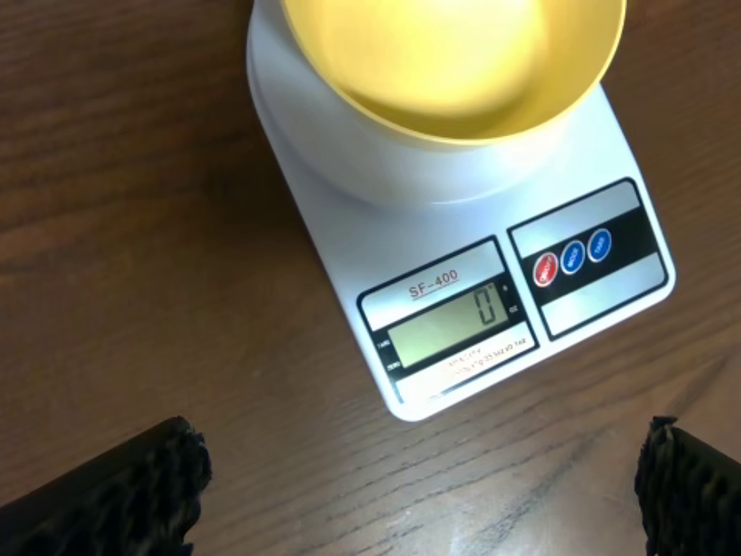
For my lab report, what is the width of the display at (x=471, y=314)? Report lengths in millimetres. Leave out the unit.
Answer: 17
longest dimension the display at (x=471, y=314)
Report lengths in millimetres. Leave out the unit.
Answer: 51
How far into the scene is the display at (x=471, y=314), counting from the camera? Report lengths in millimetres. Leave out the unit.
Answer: 223
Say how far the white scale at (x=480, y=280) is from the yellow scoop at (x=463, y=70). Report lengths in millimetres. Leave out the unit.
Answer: 89
